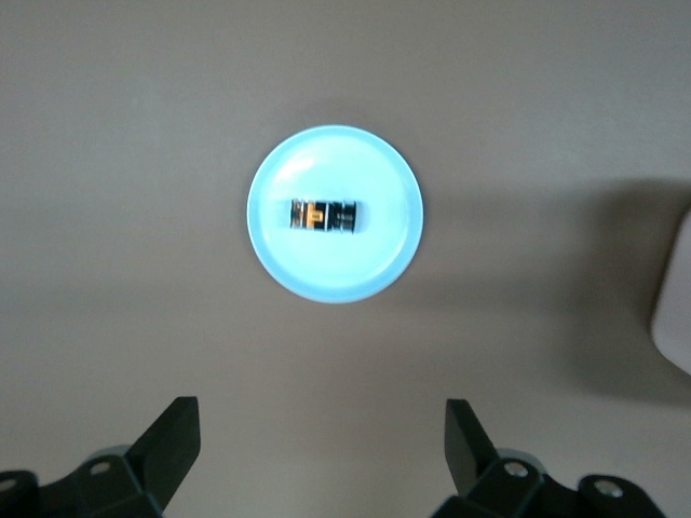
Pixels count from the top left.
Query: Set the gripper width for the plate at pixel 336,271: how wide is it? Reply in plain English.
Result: Probably around 18.6 centimeters.
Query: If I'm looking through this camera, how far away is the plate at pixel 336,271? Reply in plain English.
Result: I'd estimate 46.6 centimeters.
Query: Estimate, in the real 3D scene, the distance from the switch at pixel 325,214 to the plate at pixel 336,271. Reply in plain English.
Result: Roughly 7.3 centimeters.
